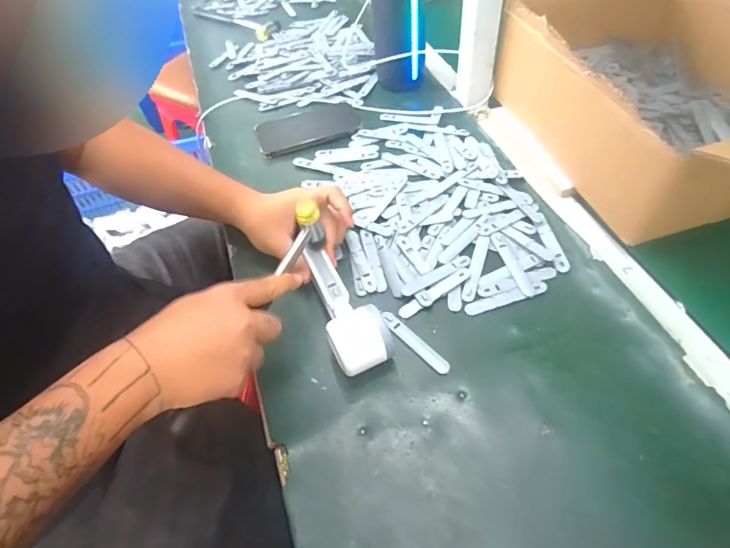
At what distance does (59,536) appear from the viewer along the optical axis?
45.2 cm

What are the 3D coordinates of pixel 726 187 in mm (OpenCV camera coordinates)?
(381, -92, 463)

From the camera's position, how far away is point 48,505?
29.1cm

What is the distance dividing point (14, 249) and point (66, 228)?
0.091 m

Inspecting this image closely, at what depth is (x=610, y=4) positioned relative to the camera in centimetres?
68.9

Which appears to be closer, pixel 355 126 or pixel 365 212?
pixel 365 212

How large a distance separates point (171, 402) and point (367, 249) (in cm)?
28.6

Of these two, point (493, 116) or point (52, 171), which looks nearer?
point (52, 171)

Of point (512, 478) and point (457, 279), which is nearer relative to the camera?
point (512, 478)

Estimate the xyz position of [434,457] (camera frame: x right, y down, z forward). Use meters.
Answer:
(0.063, 0.166, 0.414)

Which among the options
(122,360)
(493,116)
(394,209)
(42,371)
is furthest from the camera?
(493,116)

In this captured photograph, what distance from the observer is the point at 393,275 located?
53.0 centimetres

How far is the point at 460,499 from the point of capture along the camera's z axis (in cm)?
39.2

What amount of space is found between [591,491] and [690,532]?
78mm

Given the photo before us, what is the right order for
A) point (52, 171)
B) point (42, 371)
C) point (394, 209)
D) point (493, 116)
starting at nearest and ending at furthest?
point (42, 371)
point (52, 171)
point (394, 209)
point (493, 116)

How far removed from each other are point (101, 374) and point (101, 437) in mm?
42

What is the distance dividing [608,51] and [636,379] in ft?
1.703

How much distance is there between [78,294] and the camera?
0.424 m

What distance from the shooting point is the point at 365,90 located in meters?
0.775

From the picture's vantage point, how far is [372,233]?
57.0 centimetres

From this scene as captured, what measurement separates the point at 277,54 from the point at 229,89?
12.5cm

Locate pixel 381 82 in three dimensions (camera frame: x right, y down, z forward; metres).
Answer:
(0.031, -0.342, 0.787)

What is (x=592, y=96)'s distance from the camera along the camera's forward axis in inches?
19.01
